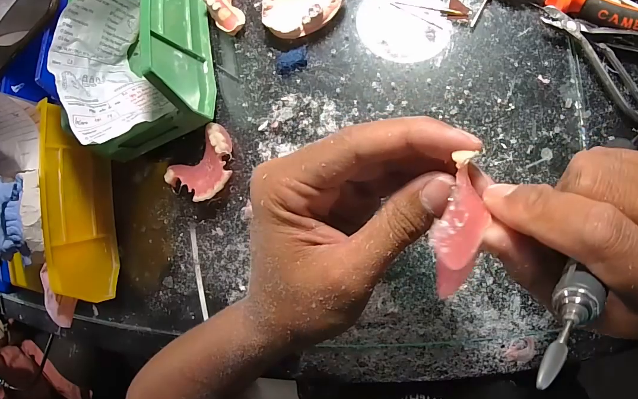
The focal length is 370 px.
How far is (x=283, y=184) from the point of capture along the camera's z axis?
0.453ft

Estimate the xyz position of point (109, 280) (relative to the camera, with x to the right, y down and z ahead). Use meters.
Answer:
(-0.200, 0.072, 0.294)

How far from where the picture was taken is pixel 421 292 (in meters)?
0.241

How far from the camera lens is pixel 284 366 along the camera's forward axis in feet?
0.891

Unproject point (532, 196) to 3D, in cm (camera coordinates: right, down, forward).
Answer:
(6.5, -0.1, 9.8)

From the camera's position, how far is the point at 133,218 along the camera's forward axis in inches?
11.85

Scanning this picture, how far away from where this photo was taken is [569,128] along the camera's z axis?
0.209 metres

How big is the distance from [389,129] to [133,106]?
21.3 cm

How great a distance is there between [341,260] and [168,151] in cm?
21.3

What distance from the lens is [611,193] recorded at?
0.083 m

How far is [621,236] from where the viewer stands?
7.2 centimetres

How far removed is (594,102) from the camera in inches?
7.96

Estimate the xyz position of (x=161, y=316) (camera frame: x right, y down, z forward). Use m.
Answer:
(-0.148, 0.103, 0.298)

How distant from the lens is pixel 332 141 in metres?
0.130
